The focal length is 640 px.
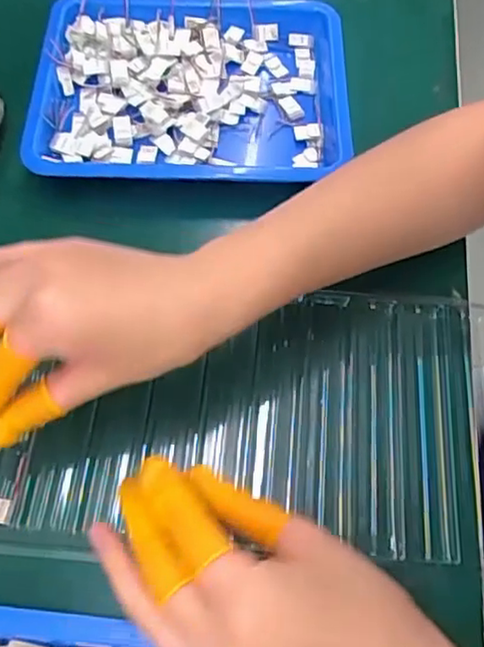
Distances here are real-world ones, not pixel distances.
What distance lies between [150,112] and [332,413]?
24.5 centimetres

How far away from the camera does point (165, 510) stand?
277 millimetres

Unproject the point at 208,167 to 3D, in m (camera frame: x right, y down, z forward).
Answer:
(-0.022, -0.102, 0.414)

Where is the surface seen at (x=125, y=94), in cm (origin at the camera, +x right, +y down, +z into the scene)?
(-8.5, -16.7, 45.8)

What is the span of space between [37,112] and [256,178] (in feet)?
0.509

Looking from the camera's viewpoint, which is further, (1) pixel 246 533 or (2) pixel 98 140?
(2) pixel 98 140

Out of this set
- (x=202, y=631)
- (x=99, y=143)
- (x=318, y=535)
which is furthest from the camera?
(x=99, y=143)

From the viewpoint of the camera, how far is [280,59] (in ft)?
1.585

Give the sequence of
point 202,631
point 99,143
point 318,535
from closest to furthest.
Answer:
point 202,631 → point 318,535 → point 99,143

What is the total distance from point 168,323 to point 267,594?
11.8cm

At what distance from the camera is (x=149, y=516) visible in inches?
11.09

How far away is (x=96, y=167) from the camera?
41.0cm

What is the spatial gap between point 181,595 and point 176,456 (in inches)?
6.98

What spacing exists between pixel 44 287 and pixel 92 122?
21.0 cm

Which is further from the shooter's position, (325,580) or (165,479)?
(165,479)

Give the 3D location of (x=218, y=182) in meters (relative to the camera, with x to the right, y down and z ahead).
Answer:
(-0.016, -0.093, 0.416)

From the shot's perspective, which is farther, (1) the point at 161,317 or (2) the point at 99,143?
(2) the point at 99,143

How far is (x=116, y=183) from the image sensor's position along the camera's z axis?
0.416 m

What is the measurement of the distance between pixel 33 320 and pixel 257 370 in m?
0.199

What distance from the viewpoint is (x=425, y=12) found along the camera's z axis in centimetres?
53.3

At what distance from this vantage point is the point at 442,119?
1.195ft

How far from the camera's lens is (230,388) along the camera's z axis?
0.437 m

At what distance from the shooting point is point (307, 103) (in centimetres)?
46.1
